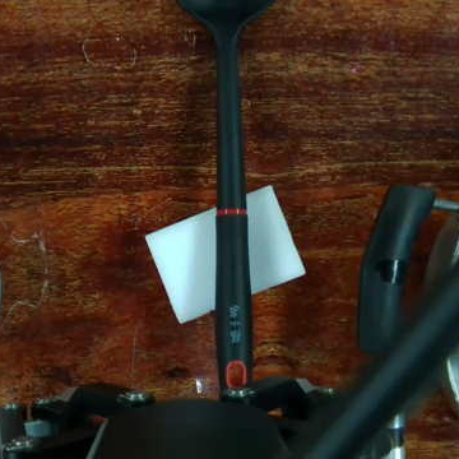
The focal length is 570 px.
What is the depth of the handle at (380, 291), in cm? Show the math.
True span ≈ 10.2 cm
Endpoints: (364, 351), (411, 186)
Span in pixels = sqrt((411 - 364)^2 + (351 - 186)^2) = 172 px
Distance = focal length * true span / span in pixels = 570 * 10.2 / 172 = 33.8 cm
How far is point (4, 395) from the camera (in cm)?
44.8
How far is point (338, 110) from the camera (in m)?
0.447
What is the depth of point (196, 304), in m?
0.419
